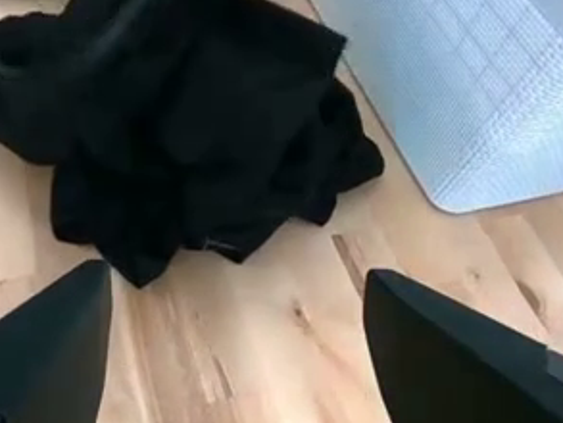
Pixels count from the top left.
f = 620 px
1. The black garment at pixel <191, 124>: less than 70cm from camera?
yes
2. Quick one: the surface at <510, 335> nearer the lens than the surface at <158, 387>?
yes
3. What's the distance between the black garment at pixel <191, 124> and the surface at <293, 154> in centimetres?
Close to 9.0cm.
